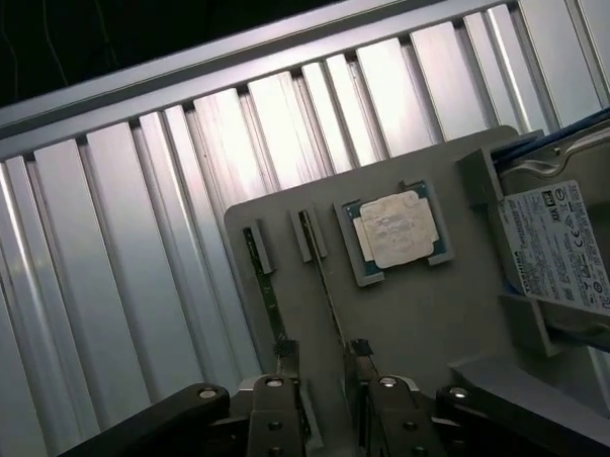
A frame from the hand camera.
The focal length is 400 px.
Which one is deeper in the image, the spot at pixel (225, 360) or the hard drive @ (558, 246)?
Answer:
the spot at pixel (225, 360)
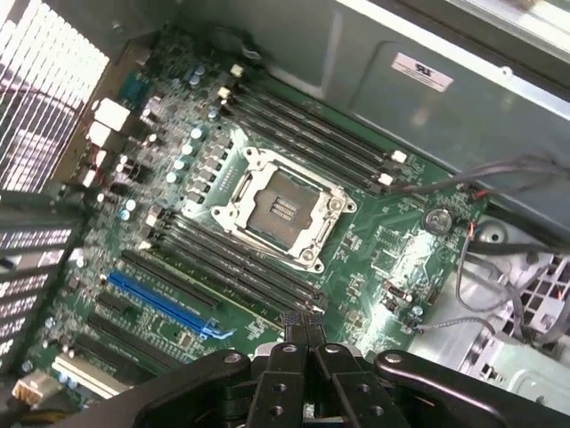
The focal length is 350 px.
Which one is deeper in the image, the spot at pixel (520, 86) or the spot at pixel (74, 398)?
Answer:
the spot at pixel (74, 398)
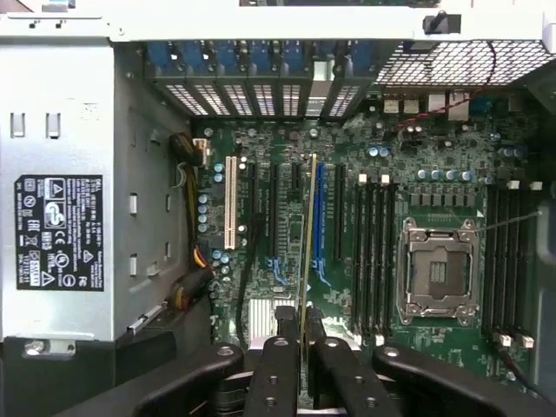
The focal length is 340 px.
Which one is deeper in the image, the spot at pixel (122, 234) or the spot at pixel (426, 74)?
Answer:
the spot at pixel (426, 74)
